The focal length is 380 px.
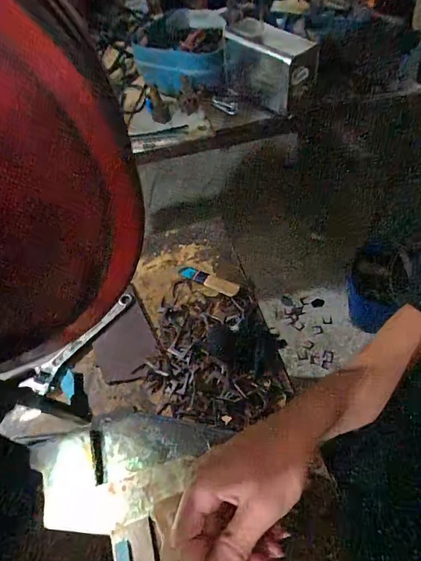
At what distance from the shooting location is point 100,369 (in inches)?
24.24

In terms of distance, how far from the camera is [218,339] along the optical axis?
2.006 ft

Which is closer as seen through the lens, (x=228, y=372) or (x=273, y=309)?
(x=228, y=372)

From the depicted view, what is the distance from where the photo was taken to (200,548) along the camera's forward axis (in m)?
0.277

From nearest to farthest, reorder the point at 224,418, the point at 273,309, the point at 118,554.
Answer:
the point at 118,554
the point at 224,418
the point at 273,309

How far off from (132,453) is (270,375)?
0.745 ft

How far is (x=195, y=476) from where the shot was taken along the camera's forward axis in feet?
0.913

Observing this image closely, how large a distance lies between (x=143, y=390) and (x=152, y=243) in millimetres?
287

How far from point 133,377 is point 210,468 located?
34.9cm

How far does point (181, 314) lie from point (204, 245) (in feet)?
0.534

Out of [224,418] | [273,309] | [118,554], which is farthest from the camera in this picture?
[273,309]

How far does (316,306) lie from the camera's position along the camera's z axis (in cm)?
153.8

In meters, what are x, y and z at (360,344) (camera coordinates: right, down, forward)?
(0.563, 0.240, 1.447)

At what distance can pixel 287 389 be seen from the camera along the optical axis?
0.563m

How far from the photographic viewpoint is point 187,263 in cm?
73.0

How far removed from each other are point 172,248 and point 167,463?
1.373 feet

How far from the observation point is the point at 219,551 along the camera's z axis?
0.858 ft

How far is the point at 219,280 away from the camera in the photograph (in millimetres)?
695

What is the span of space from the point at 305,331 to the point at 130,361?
0.998 metres

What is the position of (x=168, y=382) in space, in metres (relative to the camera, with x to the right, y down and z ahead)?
(-0.065, 0.158, 0.591)

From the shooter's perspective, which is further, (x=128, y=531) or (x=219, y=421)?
(x=219, y=421)

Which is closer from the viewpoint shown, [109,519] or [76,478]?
[109,519]

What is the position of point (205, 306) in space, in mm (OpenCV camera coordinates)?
(-8, 46, 670)
